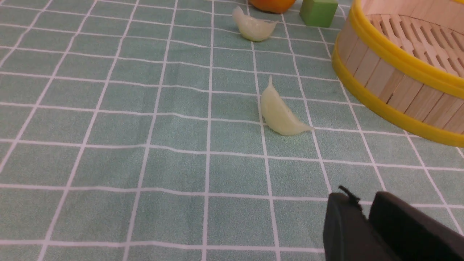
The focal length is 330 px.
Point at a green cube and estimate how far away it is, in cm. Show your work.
Position in the image: (318, 10)
Edge pixels: (299, 13), (334, 13)
Span in the image = 334 − 299 = 35 px
Actual span ≈ 4.6 cm
Distance = focal length × actual span / span in the image = 330 × 4.6 / 35 = 43.4 cm
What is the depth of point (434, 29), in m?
0.428
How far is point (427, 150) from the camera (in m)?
0.303
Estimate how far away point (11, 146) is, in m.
0.242
